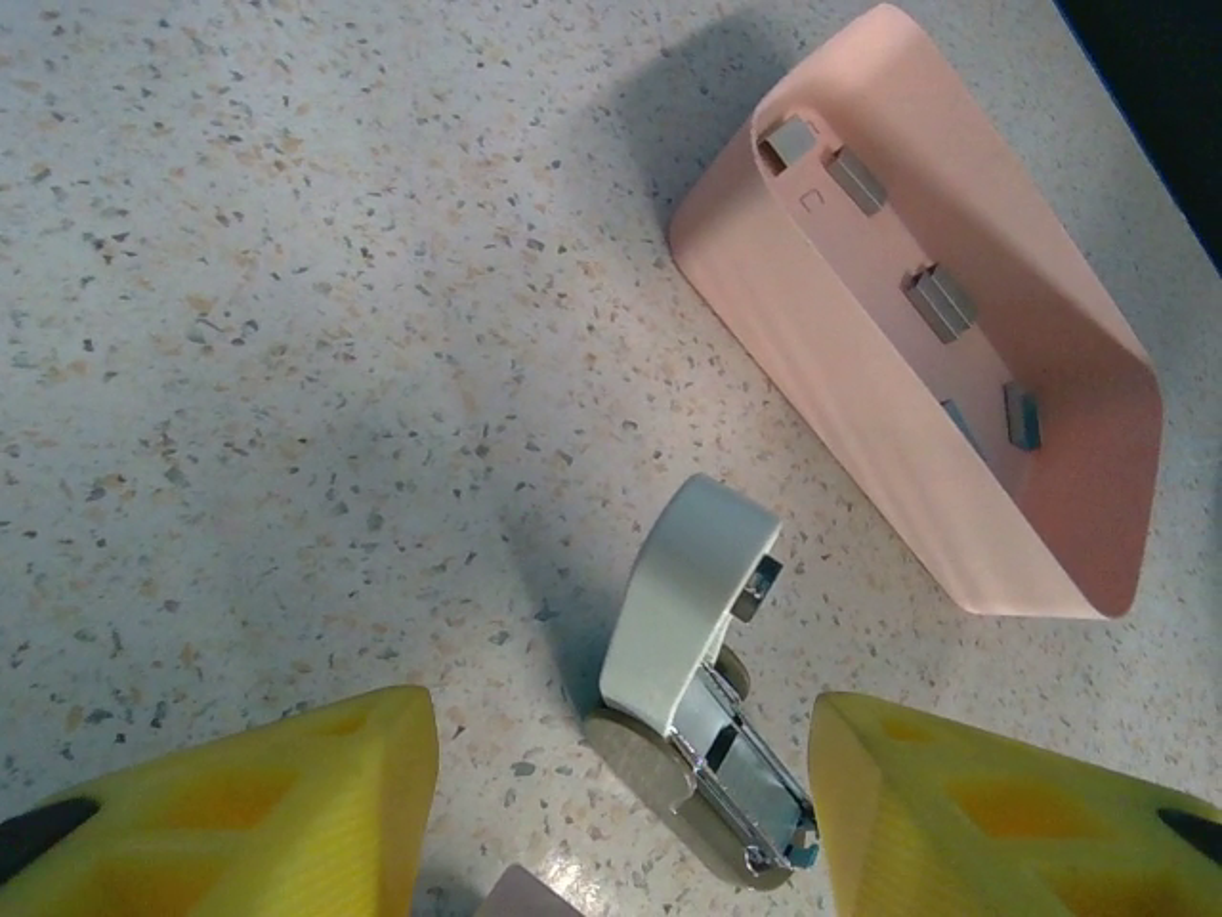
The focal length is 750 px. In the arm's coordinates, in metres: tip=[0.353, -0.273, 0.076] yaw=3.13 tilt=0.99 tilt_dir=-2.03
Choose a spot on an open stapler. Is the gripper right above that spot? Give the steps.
Open stapler: at (688, 612)
Going straight down, the gripper lands at: (440, 736)
Gap right in the picture ≈ 0.012 m
Gap up in the picture ≈ 0.016 m
Picture right, in the arm's axes = (cos(yaw), sin(yaw)) = (cos(3.13), sin(3.13)) = (-1.000, 0.012)
Picture up, in the arm's axes = (-sin(yaw), cos(yaw)) = (-0.012, -1.000)
Move = gap right × picture right + gap up × picture up = 0.012 × (-1.000, 0.012) + 0.016 × (-0.012, -1.000) = (-0.012, -0.016) m
Target = tip + move = (0.353, -0.273) + (-0.012, -0.016) = (0.341, -0.289) m
Length of the move = √((-0.012)² + (-0.016)²) = 0.02000 m
Lined up (within 0.02 m)? 0.02000 ≥ 0.02, so no
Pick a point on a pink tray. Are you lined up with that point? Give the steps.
Pink tray: at (821, 363)
Going straight down, the gripper lands at: (440, 736)
Gap right in the picture ≈ 0.089 m
Gap up in the picture ≈ 0.097 m
Picture right, in the arm's axes = (cos(yaw), sin(yaw)) = (cos(3.13), sin(3.13)) = (-1.000, 0.012)
Picture up, in the arm's axes = (-sin(yaw), cos(yaw)) = (-0.012, -1.000)
Move = gap right × picture right + gap up × picture up = 0.089 × (-1.000, 0.012) + 0.097 × (-0.012, -1.000) = (-0.090, -0.096) m
Target = tip + move = (0.353, -0.273) + (-0.090, -0.096) = (0.263, -0.369) m
Length of the move = √((-0.090)² + (-0.096)²) = 0.132 m
Lined up (within 0.02 m)? 0.132 ≥ 0.02, so no
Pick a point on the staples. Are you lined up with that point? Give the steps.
Staples: at (940, 302)
Going straight down, the gripper lands at: (440, 736)
Gap right in the picture ≈ 0.176 m
Gap up in the picture ≈ 0.156 m
Picture right, in the arm's axes = (cos(yaw), sin(yaw)) = (cos(3.13), sin(3.13)) = (-1.000, 0.012)
Picture up, in the arm's axes = (-sin(yaw), cos(yaw)) = (-0.012, -1.000)
Move = gap right × picture right + gap up × picture up = 0.176 × (-1.000, 0.012) + 0.156 × (-0.012, -1.000) = (-0.178, -0.154) m
Target = tip + move = (0.353, -0.273) + (-0.178, -0.154) = (0.175, -0.427) m
Length of the move = √((-0.178)² + (-0.154)²) = 0.235 m
Lined up (within 0.02 m)? 0.235 ≥ 0.02, so no
